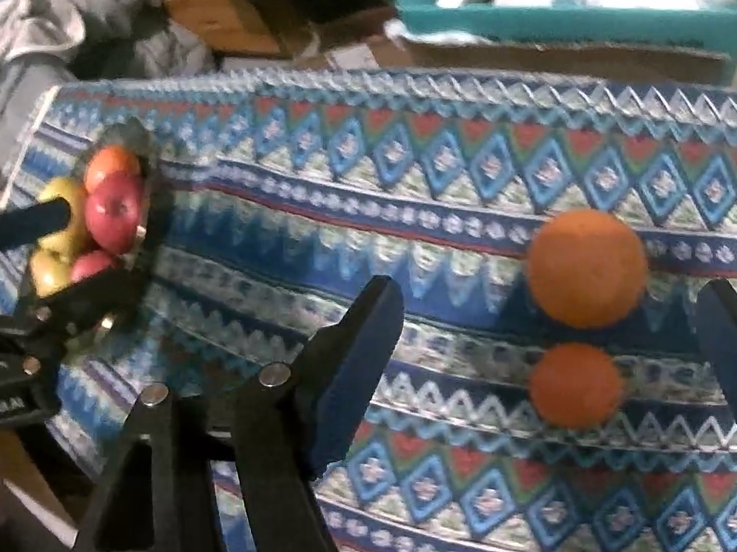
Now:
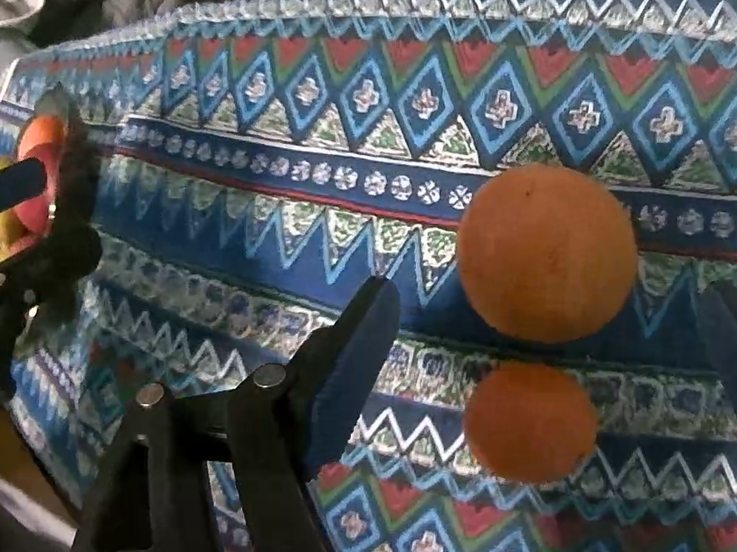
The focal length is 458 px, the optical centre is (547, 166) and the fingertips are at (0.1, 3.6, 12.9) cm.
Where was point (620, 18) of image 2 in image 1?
[632, 108]
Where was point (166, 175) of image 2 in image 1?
[260, 210]
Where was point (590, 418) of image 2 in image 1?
[616, 389]
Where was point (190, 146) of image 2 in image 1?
[285, 188]
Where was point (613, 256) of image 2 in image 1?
[630, 274]
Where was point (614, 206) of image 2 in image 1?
[632, 239]
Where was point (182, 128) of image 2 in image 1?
[276, 172]
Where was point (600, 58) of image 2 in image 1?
[618, 137]
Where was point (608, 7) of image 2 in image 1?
[623, 100]
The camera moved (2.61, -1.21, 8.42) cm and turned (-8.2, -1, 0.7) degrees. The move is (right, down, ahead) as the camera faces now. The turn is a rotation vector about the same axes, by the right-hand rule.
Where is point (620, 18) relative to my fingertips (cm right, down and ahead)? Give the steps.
Same point in image 1: (632, 108)
Lens distortion: too large to triangulate
Depth by eye: about 20.1 cm
Right of the camera: about 3.3 cm
Down from the camera: about -6.9 cm
From the fingertips = (right, down, depth) - fingertips = (3.3, -6.9, 20.1) - (0.1, 3.6, 12.9) = (3.2, -10.5, 7.2) cm
Is that point where the fingertips would close? no
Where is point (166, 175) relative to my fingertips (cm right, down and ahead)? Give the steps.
Same point in image 1: (260, 210)
Lens distortion: too large to triangulate
Depth by eye: about 20.0 cm
Right of the camera: about -22.5 cm
Down from the camera: about 0.5 cm
From the fingertips = (right, down, depth) - fingertips = (-22.5, 0.5, 20.0) - (0.1, 3.6, 12.9) = (-22.6, -3.1, 7.1) cm
Is that point where the fingertips would close? no
